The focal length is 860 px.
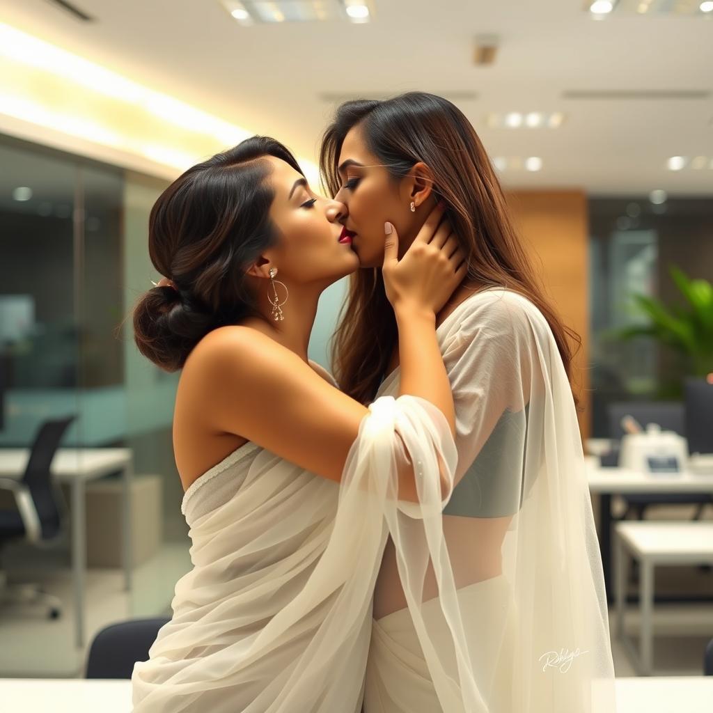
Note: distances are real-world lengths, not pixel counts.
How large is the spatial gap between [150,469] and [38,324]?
1.31 metres

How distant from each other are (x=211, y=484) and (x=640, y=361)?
843 cm

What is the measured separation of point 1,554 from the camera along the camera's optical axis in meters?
4.46

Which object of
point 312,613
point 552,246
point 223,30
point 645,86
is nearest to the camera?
point 312,613

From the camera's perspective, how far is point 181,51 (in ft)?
13.4

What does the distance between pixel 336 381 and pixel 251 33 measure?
8.19ft

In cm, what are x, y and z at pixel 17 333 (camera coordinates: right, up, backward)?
(-161, 11, -407)

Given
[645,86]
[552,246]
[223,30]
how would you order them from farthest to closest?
[552,246], [645,86], [223,30]

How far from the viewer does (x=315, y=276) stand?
4.93 ft

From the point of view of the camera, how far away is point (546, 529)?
1.38 m

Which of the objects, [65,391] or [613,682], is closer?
[613,682]

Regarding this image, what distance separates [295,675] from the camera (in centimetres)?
132

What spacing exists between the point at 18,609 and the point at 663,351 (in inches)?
276

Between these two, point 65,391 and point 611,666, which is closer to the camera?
point 611,666

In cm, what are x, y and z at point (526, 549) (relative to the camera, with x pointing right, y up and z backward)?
(27, -31, -138)

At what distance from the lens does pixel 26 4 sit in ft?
11.1

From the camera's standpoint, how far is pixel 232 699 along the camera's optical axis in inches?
52.6

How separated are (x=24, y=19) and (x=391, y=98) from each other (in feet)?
8.64

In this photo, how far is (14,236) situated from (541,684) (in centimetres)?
343

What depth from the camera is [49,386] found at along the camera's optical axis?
4250 millimetres

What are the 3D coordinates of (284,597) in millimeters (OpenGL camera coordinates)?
(-113, -378, -1346)

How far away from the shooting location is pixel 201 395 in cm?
134
